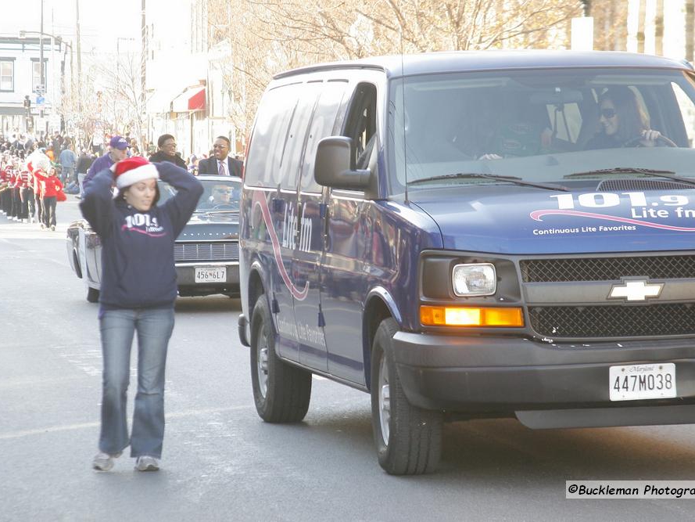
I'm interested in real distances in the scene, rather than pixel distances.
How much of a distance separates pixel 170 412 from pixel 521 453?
283 centimetres

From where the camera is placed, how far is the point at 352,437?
30.2ft

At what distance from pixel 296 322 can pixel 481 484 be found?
6.85ft

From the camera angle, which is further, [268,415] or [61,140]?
[61,140]

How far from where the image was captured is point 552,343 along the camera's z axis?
7.10 m

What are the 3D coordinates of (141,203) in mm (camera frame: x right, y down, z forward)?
(-1082, -303, 8102)

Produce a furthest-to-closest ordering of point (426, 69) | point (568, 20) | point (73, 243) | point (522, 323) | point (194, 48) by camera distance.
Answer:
point (194, 48), point (568, 20), point (73, 243), point (426, 69), point (522, 323)

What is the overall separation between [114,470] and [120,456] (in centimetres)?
19

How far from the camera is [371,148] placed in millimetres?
8361

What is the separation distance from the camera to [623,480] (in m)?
7.58

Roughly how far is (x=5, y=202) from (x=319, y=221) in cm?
4224

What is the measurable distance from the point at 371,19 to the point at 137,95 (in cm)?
5851

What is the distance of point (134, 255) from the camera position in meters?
8.03

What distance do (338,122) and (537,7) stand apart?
15628 millimetres

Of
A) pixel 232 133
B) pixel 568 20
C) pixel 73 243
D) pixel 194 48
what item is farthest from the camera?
pixel 194 48

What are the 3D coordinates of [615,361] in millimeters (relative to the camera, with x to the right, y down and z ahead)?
(1225, 457, 7076)

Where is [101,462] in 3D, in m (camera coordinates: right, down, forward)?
(-1.31, 1.07, 8.22)

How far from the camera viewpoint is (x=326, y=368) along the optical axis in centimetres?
881

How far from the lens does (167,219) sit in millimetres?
8189

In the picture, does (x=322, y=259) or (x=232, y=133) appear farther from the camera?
(x=232, y=133)

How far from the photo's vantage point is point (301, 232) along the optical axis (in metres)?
9.15

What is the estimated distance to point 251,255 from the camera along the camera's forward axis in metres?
10.5

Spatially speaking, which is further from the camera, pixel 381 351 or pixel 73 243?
pixel 73 243
